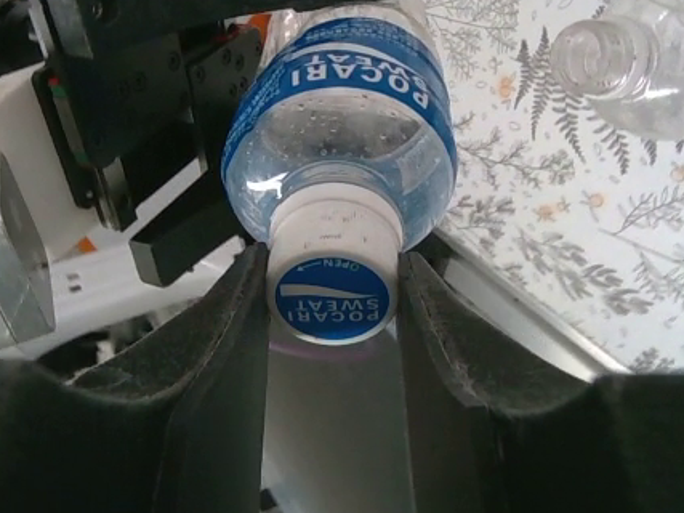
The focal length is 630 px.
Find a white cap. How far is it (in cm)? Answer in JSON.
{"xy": [335, 233], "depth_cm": 13.1}
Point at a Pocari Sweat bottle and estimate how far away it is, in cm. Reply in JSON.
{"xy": [338, 153], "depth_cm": 15.4}
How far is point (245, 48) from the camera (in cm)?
25.6
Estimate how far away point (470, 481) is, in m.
0.069
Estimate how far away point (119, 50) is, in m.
0.177
